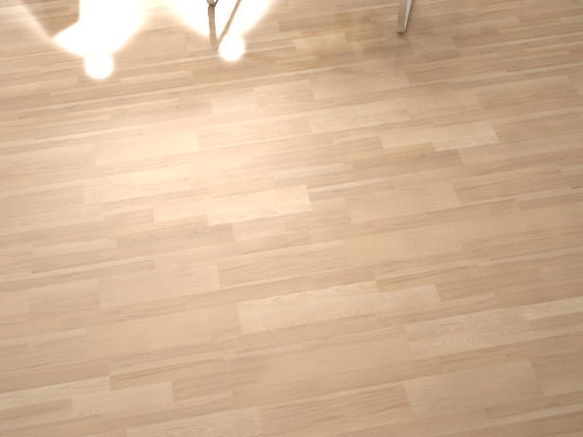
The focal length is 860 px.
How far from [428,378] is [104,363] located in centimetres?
78

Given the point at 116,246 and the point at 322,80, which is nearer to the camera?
the point at 116,246

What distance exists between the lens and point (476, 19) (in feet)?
9.57

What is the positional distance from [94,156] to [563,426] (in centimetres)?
145

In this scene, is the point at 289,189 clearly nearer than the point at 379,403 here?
No

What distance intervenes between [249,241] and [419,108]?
2.33 feet

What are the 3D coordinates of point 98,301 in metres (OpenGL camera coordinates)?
(-0.50, -0.21, -2.25)

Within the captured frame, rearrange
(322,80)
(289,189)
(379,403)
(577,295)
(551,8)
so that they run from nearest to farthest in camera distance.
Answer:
(379,403), (577,295), (289,189), (322,80), (551,8)

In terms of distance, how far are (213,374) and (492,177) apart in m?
0.97

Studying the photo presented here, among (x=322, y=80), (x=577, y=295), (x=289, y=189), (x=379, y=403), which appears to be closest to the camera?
(x=379, y=403)

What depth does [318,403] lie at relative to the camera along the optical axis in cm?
209

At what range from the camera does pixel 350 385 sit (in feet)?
6.94

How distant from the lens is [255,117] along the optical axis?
2645 mm

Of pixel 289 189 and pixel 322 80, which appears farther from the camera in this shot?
pixel 322 80

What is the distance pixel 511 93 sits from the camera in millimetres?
2697

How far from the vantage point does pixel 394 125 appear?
2618mm

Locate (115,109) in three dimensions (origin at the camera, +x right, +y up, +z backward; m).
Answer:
(-0.55, 0.34, -2.67)

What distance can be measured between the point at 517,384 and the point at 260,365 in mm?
603

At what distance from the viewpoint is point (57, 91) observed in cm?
273

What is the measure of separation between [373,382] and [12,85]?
1.50 metres

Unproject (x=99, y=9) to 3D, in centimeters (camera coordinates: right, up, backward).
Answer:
(-68, 74, -298)

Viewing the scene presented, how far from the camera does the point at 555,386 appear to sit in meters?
2.11

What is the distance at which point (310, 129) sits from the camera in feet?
8.57
